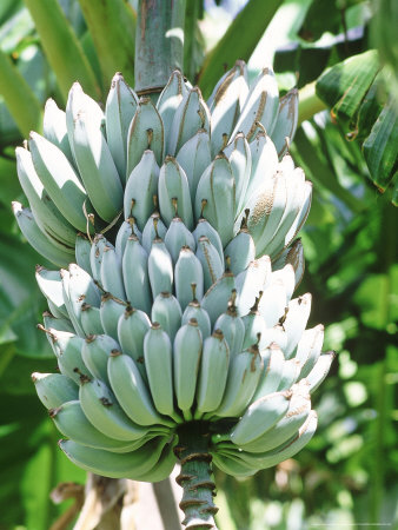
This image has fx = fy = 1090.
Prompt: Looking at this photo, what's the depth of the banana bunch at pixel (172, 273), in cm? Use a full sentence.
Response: Relative to the camera, the banana bunch at pixel (172, 273) sits at a depth of 114.8 centimeters.

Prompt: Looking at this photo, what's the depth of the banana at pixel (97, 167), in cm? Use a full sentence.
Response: Relative to the camera, the banana at pixel (97, 167) sits at a depth of 121.5 centimeters.

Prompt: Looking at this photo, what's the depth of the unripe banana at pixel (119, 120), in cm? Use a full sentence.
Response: Relative to the camera, the unripe banana at pixel (119, 120) sits at a depth of 124.5 centimeters.

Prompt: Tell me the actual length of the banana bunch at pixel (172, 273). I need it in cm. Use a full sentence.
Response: The physical length of the banana bunch at pixel (172, 273) comes to roughly 42.1 centimeters.

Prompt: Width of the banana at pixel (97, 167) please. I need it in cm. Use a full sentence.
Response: From the image, the width of the banana at pixel (97, 167) is estimated at 3.9 centimeters.

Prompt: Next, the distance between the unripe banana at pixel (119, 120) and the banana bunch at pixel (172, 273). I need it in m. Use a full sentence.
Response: The banana bunch at pixel (172, 273) lies at a distance from the unripe banana at pixel (119, 120) of about 0.209 meters.

